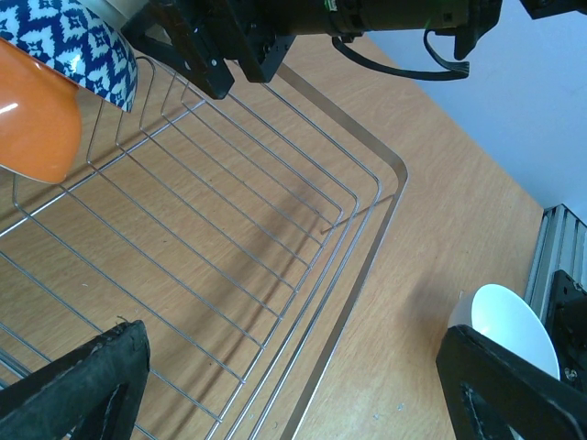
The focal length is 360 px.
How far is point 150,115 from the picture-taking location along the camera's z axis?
0.373 m

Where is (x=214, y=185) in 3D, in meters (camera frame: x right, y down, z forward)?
(-0.078, -0.032, 0.365)

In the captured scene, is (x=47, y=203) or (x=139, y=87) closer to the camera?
(x=47, y=203)

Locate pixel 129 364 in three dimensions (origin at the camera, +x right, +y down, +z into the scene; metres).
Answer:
(-0.039, 0.035, 0.085)

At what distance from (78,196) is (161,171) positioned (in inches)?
3.01

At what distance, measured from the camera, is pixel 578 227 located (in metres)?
0.698

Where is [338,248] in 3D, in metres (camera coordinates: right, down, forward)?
(0.053, 0.035, 0.397)

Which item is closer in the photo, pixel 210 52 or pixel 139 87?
pixel 210 52

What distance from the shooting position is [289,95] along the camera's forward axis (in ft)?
1.631

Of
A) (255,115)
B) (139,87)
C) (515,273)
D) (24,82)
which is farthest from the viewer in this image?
(515,273)

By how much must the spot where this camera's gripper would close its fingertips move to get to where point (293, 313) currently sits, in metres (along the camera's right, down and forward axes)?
(0.002, 0.056, 0.238)

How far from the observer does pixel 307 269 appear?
0.363 m

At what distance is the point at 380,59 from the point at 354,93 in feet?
0.567

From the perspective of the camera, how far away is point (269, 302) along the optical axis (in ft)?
1.071

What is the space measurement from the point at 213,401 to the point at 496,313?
12.65 inches

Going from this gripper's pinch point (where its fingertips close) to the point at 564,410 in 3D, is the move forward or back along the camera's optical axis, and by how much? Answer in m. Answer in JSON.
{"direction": "back", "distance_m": 0.041}

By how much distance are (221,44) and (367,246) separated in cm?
28.5

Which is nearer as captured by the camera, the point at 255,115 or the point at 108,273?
the point at 108,273

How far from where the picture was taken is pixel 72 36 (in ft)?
0.667

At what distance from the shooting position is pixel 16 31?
190 millimetres

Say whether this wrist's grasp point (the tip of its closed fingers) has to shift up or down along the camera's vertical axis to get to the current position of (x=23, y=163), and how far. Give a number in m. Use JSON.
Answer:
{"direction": "up", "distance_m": 0.064}

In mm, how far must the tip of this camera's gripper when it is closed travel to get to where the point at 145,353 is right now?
40

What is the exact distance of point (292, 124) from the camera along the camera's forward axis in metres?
0.469

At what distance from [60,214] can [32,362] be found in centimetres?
11.1

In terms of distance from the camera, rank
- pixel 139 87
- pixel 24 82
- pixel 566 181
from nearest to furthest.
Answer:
pixel 24 82 → pixel 139 87 → pixel 566 181

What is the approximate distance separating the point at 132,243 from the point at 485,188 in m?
0.570

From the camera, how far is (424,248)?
0.462 metres
